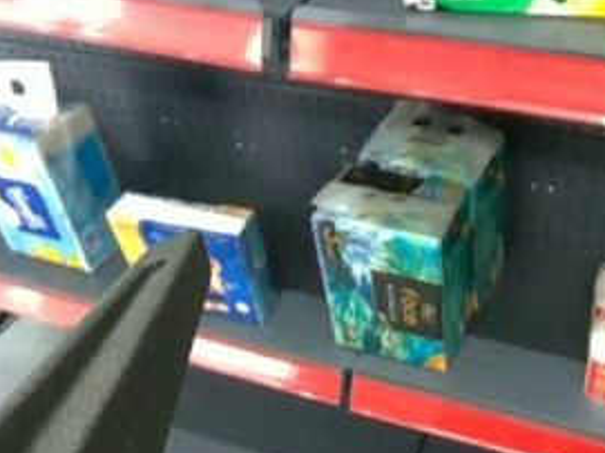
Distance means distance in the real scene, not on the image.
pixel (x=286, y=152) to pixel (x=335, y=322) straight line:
28.7 cm
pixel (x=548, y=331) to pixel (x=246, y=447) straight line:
51.7 cm
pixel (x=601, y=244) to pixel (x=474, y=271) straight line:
18.2 cm
